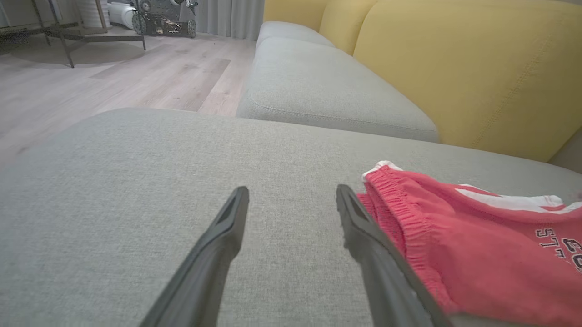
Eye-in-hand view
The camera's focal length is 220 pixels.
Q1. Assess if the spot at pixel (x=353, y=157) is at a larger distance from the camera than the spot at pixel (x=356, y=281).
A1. yes

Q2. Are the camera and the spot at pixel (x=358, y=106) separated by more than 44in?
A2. no

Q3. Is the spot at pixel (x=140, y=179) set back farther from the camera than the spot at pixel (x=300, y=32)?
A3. no

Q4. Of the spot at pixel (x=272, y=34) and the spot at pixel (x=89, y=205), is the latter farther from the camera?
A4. no

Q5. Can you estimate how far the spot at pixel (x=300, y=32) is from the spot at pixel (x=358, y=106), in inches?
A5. 60.0in

